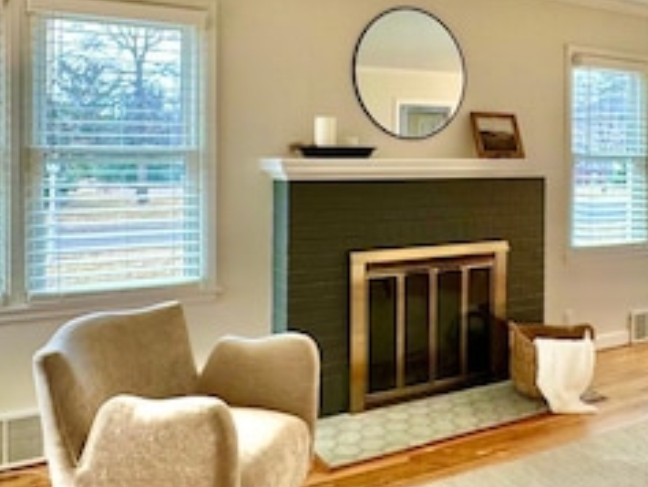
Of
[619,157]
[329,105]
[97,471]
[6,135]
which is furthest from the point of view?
[619,157]

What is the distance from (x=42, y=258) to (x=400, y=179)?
70.8 inches

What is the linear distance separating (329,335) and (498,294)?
3.72 feet

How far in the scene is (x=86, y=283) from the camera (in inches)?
148

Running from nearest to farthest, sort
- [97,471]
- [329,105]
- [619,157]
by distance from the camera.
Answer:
[97,471], [329,105], [619,157]

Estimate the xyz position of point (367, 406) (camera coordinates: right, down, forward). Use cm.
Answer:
(26, 87, 418)

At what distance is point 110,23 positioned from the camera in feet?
12.1

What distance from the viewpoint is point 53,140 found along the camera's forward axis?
362 cm

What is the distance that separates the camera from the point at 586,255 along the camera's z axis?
16.9 feet

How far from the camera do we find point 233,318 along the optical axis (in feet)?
13.3

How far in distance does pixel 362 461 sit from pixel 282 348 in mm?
825

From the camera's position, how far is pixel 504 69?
4.77 meters

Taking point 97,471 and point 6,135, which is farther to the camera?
point 6,135

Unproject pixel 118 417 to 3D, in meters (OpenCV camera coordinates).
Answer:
(-0.59, 0.51, 2.43)

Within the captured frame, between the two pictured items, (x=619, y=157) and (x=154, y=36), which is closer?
(x=154, y=36)

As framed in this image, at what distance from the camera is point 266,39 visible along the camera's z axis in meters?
4.03

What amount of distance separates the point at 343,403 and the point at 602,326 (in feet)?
7.20

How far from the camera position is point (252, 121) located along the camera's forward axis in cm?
404

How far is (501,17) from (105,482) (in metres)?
3.58

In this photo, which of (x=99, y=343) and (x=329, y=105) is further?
(x=329, y=105)

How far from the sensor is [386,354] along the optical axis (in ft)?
14.1

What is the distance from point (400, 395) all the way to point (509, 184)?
1419 millimetres

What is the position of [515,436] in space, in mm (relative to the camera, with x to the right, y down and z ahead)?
(955, 942, 3740)
